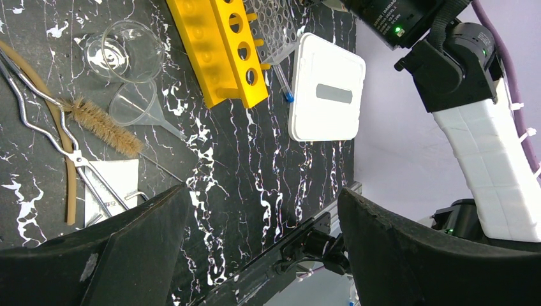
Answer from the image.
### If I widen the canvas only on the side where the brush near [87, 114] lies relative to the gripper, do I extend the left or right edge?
Left.

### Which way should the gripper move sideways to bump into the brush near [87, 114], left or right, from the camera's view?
Left.

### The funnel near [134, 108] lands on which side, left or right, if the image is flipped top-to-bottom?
Left.

